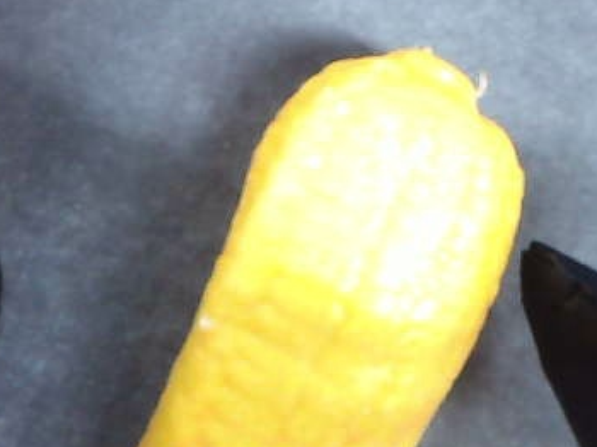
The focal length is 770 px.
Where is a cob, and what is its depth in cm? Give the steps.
Location: (345, 287)
Edges: (215, 264), (463, 367)
Apparent span = sqrt((463 - 215)**2 + (367 - 264)**2) = 269 px
True span ~ 3.9 cm
Distance from the camera = focal length * true span / apparent span = 770 * 3.9 / 269 = 11.2 cm
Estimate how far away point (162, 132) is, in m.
0.158
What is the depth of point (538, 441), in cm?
14.2
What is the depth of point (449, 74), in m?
0.124
